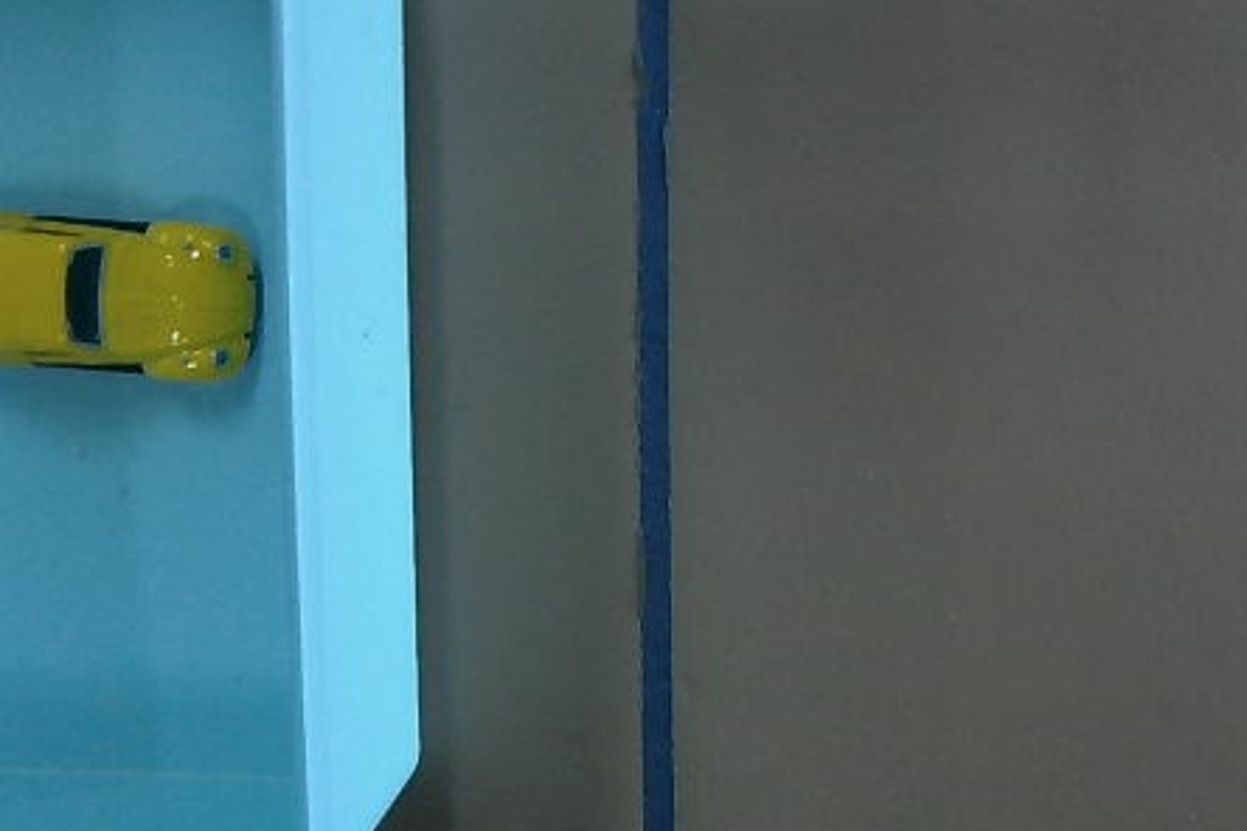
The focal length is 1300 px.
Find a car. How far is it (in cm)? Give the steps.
Location: (12, 287)
Endpoints: (77, 366), (86, 218)
Apparent span = √((86 - 77)² + (366 - 218)²) = 148 px
True span ≈ 4.5 cm
Distance from the camera = focal length · true span / apparent span = 1300 · 4.5 / 148 = 39.5 cm
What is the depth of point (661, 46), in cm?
39.6
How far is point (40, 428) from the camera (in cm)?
42.3
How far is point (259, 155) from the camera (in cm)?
40.9
